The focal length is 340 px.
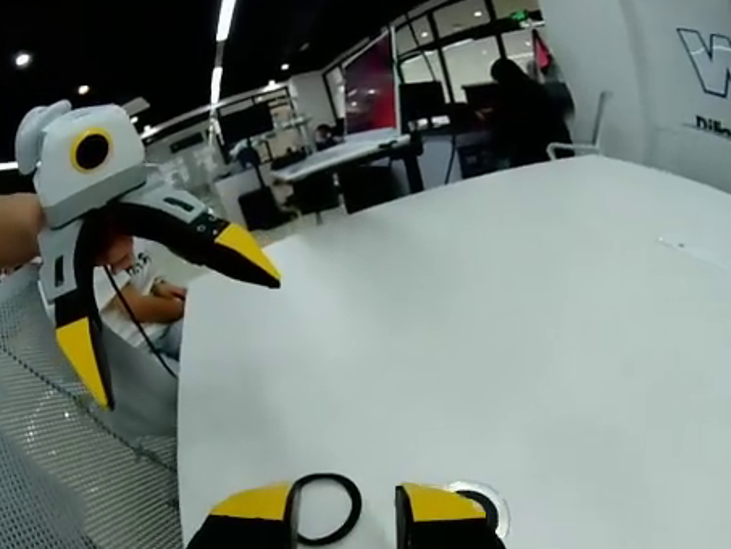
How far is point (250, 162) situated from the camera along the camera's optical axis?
3182 mm

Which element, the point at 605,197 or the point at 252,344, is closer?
the point at 252,344

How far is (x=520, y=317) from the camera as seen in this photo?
0.858 ft

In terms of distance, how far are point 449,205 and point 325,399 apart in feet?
1.422

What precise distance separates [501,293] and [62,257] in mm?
343

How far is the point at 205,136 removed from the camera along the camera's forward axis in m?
4.041

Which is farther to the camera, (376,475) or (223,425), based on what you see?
(223,425)

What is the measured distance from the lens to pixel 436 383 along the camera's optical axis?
0.217 m

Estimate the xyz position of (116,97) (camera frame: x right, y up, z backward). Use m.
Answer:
(-2.720, 2.120, -2.704)

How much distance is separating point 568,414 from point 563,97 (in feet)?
7.310

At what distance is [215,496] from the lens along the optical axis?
0.160 m

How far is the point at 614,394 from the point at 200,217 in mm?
288

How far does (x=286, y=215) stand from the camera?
338.9cm

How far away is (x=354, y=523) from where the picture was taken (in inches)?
5.37

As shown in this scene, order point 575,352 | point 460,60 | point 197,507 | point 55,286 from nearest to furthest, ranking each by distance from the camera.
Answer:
1. point 55,286
2. point 197,507
3. point 575,352
4. point 460,60

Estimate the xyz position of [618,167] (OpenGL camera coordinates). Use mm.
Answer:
(686, 314, -706)

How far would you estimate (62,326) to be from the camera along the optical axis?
0.385 ft

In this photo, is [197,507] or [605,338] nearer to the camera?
[197,507]

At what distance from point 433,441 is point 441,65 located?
3.972 m

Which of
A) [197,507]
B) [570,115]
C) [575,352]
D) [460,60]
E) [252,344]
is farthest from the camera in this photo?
[460,60]

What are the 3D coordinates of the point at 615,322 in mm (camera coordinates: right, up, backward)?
(208, -32, -225)

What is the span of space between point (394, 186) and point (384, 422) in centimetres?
201.6

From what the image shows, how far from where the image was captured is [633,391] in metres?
0.163
